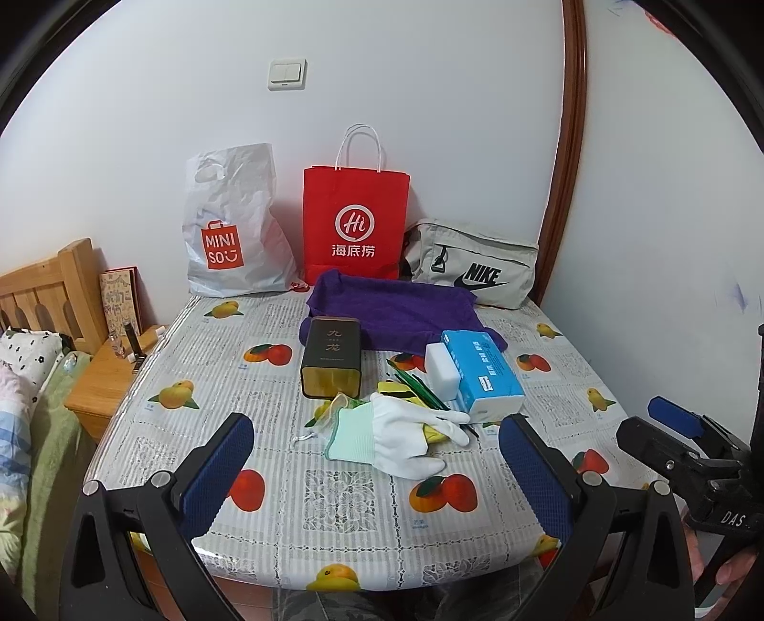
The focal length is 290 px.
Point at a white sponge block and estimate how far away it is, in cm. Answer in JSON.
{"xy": [444, 378], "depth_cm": 40.5}
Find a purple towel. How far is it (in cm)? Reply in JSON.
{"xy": [401, 315], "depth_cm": 60.6}
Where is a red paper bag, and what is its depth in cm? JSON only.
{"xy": [354, 210], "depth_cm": 59.5}
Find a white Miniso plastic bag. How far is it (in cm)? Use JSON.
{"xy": [239, 251], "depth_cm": 51.8}
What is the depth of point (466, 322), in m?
0.598
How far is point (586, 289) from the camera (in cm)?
68.5
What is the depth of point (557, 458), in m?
0.074
